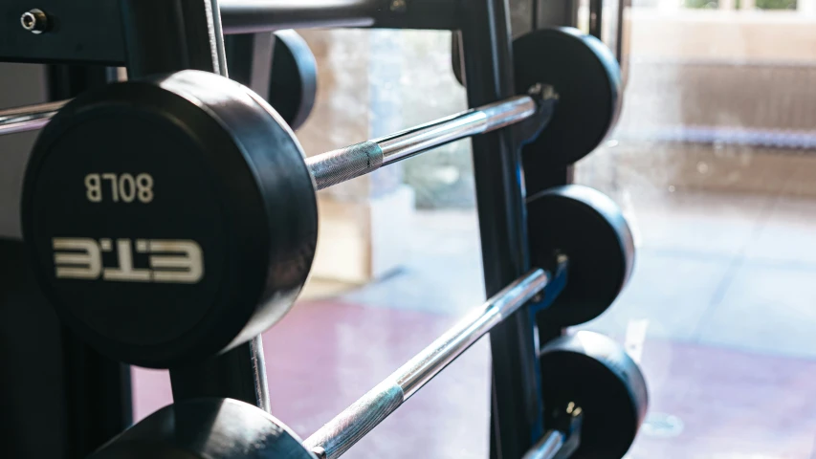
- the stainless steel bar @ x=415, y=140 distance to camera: 1402 mm
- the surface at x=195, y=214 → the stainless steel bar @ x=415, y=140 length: 477 mm
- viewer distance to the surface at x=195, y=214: 959 mm
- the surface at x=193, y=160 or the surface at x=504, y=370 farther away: the surface at x=504, y=370
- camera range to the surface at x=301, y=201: 983 mm
